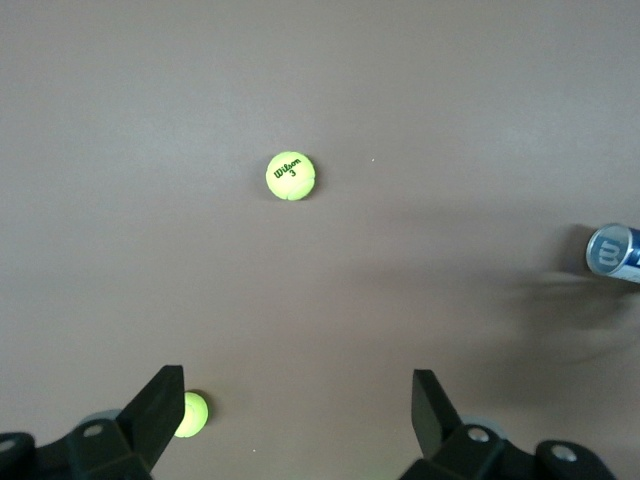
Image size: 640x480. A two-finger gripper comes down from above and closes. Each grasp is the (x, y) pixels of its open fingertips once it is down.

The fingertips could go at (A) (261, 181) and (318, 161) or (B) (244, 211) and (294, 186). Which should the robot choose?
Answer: A

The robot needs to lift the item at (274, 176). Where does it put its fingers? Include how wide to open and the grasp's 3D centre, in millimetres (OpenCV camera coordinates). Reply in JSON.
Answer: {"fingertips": [[291, 145], [291, 205]], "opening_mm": 85, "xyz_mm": [-45, -98, 557]}

